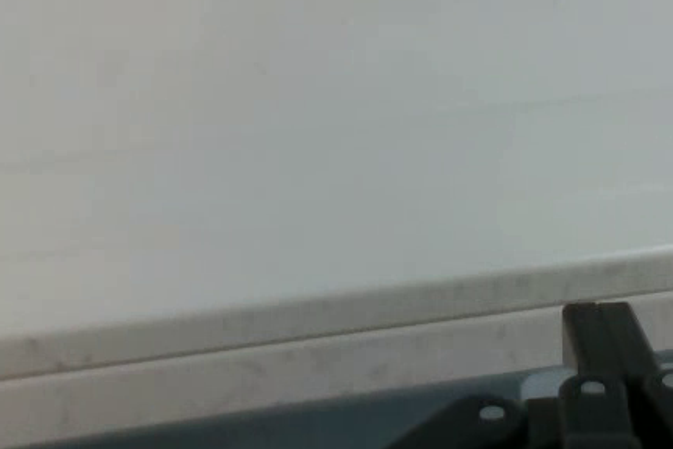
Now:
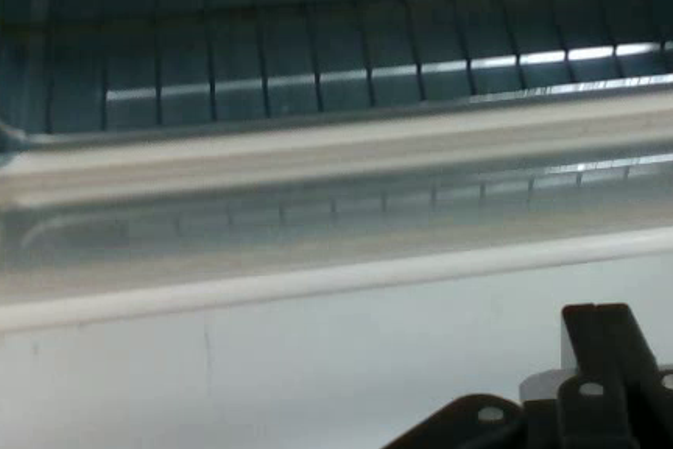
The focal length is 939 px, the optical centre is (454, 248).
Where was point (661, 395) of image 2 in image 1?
on the gripper
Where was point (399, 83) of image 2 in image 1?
out of view
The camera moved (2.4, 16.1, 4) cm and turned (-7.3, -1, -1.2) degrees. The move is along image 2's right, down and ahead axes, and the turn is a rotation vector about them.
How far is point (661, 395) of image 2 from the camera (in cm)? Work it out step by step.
Match in image 1: it moves with the camera, so can't triangulate
Estimated depth ≈ 14.3 cm
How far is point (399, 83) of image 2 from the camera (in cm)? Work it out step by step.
Match in image 1: out of view, so can't triangulate
Estimated depth ≈ 47.4 cm
